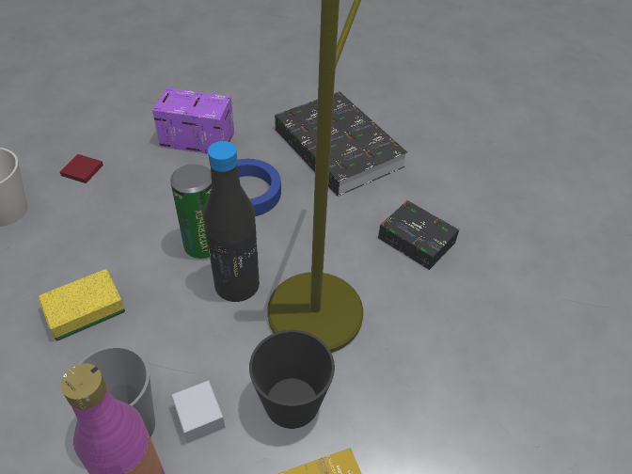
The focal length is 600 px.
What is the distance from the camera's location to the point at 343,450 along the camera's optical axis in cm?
64.7

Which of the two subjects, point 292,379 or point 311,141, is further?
point 311,141

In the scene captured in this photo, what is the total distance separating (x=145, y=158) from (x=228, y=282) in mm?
328

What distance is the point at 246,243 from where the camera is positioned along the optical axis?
2.343 feet

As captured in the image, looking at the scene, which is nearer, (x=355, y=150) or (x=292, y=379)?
(x=292, y=379)

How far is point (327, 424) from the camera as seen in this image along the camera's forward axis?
68.0 centimetres

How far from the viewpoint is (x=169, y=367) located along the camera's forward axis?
2.366 feet

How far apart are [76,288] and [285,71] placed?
597 millimetres

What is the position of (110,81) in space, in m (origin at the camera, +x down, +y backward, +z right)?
(-0.290, -1.114, -0.382)

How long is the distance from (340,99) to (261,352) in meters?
0.538

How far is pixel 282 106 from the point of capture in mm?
1075

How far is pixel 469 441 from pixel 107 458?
1.269 feet

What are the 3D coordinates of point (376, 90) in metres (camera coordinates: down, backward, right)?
(-0.269, -1.116, 0.111)

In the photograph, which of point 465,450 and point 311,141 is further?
point 311,141

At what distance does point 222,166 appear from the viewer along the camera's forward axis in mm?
634

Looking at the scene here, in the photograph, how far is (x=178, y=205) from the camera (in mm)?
763

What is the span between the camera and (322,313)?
2.504 ft

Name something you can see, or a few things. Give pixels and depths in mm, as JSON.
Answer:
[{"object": "box", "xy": [418, 234], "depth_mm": 838}, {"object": "block", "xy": [197, 411], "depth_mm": 654}, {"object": "cup", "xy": [292, 376], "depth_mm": 710}]
